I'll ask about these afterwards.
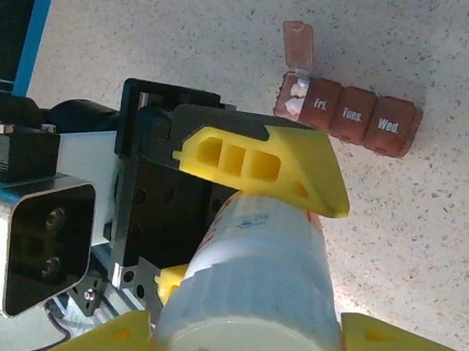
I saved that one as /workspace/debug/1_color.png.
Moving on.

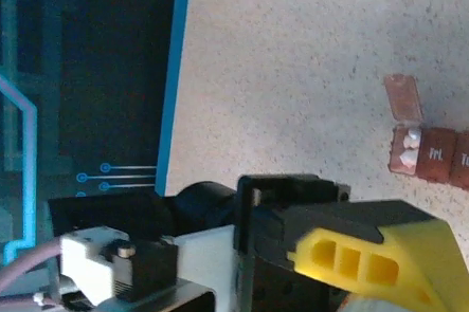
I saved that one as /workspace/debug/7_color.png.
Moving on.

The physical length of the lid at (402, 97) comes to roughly 1.6 in.
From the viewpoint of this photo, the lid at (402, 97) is 12.0 in away.
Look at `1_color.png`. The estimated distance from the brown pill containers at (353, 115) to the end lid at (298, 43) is 2.8 in.
